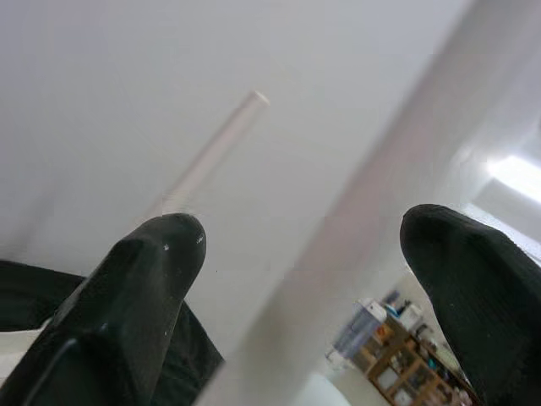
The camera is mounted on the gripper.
**Tell which is farther away: the spot at (126, 277) or the spot at (159, 221).**
The spot at (159, 221)

**How far away does the spot at (170, 244) sit from the point where this was shot?**
~8.0 cm

**Estimate the camera's range to the spot at (494, 296).**
~6.6 cm

**Is the spot at (416, 247) farther from the camera than the spot at (485, 334)? (Y/N)**
Y

